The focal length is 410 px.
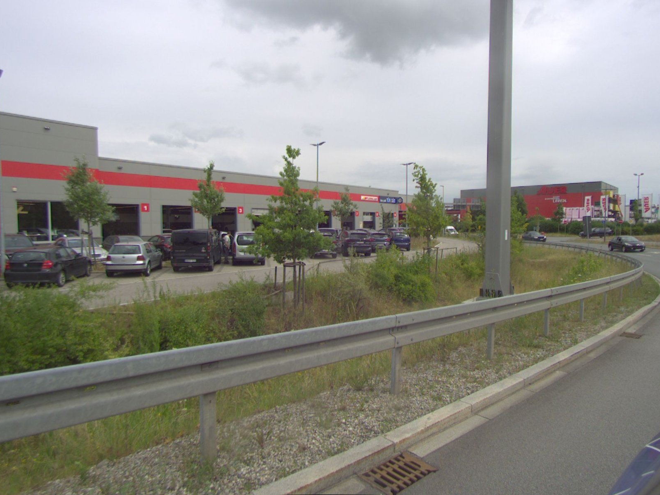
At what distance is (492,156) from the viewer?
28.4ft

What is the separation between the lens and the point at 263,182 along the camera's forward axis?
44.8 m

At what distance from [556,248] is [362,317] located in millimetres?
35757

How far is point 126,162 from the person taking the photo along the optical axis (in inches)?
1333

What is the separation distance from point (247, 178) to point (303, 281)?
28.8 m

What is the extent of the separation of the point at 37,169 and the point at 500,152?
103ft

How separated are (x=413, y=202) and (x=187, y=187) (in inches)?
953

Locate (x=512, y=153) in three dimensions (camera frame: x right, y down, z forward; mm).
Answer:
(4011, -1989, 8947)

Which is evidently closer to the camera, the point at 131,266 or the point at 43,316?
the point at 43,316

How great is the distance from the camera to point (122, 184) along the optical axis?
33.7 m

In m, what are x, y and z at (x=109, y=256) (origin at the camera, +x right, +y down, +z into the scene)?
(-9.22, 0.37, 17.12)

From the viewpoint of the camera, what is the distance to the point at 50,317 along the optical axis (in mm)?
8609

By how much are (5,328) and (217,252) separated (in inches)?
679

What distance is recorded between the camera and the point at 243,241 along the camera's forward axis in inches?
862

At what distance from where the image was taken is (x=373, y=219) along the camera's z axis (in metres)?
61.3

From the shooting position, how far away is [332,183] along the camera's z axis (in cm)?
5344

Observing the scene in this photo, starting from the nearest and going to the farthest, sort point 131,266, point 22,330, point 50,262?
point 22,330 → point 50,262 → point 131,266

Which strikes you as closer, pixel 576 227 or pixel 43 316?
pixel 43 316

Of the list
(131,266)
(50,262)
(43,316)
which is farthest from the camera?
(131,266)

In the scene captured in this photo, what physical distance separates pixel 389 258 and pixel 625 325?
39.8 feet

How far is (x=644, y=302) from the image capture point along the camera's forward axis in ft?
34.2

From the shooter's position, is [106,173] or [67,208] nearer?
[67,208]

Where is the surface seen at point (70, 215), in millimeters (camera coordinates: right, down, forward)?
(-12582, -1522, 19881)
